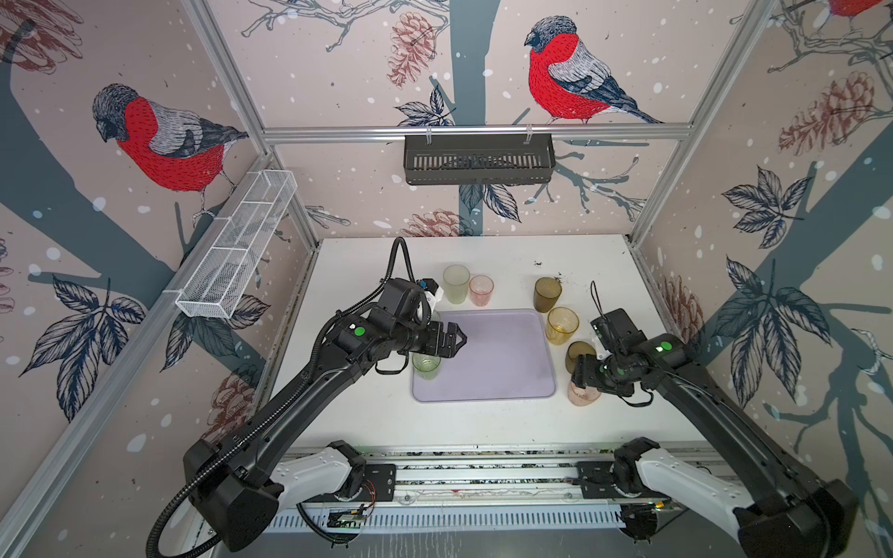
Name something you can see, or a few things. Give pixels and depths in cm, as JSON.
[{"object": "pink glass near green glasses", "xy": [481, 287], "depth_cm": 105.6}, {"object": "bright green faceted glass", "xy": [428, 366], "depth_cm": 91.4}, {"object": "black hanging wire basket", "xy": [429, 160], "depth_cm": 95.2}, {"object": "tall pale green dimpled glass", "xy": [456, 277], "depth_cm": 98.6}, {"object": "white wire mesh shelf", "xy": [209, 292], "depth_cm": 70.3}, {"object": "yellow amber glass", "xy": [562, 322], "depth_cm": 98.1}]
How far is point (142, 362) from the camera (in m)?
0.56
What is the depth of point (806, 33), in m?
0.64
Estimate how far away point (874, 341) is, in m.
0.54
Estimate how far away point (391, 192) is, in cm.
112.1
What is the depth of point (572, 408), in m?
0.85
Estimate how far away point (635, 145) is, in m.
1.00
